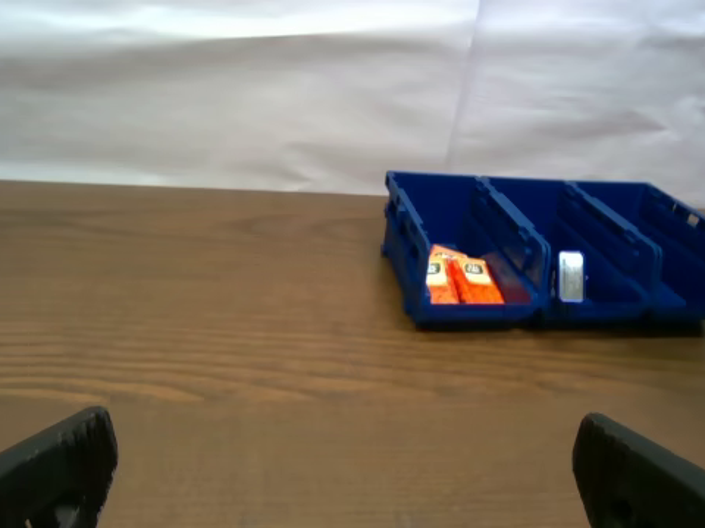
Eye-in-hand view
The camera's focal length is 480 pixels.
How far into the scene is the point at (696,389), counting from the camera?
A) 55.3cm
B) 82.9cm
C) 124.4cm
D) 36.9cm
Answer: D
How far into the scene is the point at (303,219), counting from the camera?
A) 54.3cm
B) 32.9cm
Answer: A
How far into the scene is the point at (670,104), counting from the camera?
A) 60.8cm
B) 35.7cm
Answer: A
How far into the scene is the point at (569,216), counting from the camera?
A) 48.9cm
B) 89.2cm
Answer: A
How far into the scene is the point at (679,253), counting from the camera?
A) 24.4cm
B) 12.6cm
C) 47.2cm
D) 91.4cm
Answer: C
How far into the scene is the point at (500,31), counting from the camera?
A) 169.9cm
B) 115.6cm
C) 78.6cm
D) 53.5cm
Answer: D
